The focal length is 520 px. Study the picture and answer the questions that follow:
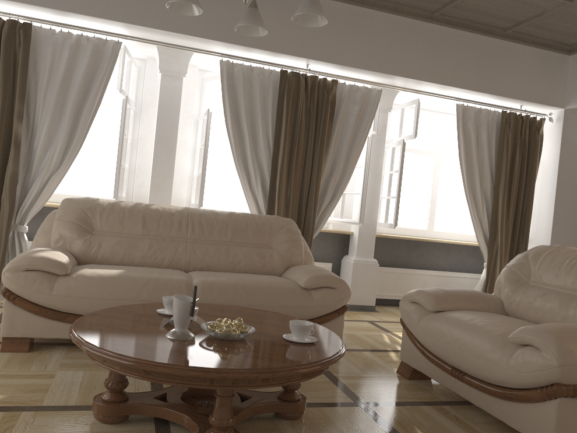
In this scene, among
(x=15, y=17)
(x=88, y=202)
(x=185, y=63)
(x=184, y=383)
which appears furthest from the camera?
(x=185, y=63)

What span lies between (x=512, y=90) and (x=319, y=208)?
7.62 feet

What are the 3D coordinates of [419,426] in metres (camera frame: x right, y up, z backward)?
(0.61, -0.98, -2.40)

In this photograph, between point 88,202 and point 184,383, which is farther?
point 88,202

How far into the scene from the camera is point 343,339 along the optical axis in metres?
4.00

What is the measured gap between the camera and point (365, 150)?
516 centimetres

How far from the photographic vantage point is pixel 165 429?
2.11 m

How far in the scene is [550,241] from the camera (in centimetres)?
540

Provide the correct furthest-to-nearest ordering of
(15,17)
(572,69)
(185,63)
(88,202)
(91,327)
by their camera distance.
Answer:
(572,69) > (185,63) > (15,17) > (88,202) > (91,327)

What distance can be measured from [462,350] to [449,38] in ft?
11.2

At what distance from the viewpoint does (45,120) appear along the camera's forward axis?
163 inches

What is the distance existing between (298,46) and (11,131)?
245 centimetres

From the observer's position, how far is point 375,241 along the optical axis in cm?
541

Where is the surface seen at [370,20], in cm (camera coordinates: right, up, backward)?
(75, 179, -473)

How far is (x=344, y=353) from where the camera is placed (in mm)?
2124

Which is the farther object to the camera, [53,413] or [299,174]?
[299,174]

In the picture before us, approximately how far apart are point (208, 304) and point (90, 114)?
2271 millimetres

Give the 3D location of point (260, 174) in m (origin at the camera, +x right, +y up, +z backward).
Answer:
(-0.25, 0.38, -4.71)

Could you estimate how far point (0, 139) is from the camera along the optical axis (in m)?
4.00

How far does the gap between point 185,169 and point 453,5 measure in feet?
9.52

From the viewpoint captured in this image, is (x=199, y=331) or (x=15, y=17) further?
(x=15, y=17)

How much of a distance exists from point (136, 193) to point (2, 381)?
110 inches

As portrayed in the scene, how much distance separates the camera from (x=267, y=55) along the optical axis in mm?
4580
